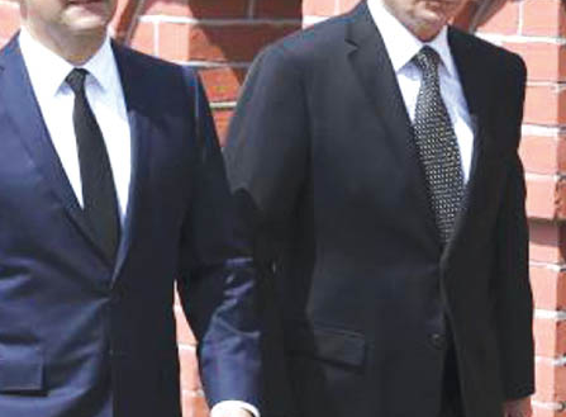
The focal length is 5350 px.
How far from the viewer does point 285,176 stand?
378 inches

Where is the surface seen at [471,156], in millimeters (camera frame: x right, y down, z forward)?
(340, -94, 9665)

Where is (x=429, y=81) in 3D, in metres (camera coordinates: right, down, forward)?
(0.27, -0.23, 9.71)

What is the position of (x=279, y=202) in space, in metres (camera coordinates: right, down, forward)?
(-0.01, -0.01, 9.60)

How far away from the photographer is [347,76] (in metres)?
9.70

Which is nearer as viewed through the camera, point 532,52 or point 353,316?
point 353,316

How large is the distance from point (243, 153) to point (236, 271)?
33 cm

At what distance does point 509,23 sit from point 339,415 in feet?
7.66

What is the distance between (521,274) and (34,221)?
1153 mm

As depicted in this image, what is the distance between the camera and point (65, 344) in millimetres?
9122

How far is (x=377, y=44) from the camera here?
970 cm

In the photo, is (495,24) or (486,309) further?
(495,24)

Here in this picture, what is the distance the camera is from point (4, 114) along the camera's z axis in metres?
9.21

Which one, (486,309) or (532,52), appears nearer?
(486,309)

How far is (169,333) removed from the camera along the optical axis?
9297 millimetres

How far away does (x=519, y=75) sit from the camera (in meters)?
9.95

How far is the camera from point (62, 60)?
9.23 metres

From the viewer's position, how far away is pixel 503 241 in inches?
388

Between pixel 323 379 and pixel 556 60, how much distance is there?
216cm

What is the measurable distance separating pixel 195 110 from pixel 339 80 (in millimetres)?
367

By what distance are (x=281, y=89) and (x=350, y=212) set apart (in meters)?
0.26
